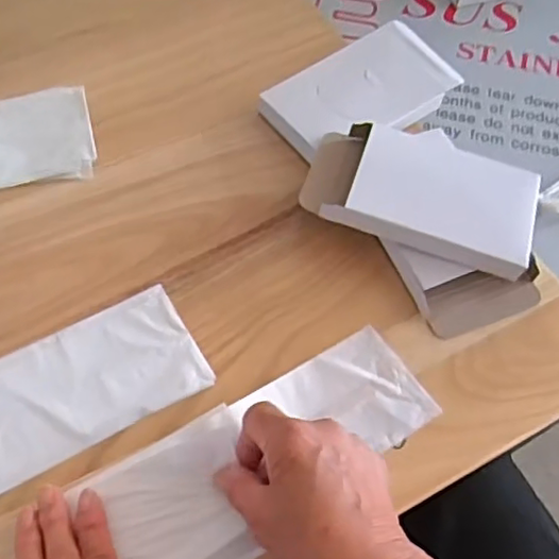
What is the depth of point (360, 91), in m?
0.531
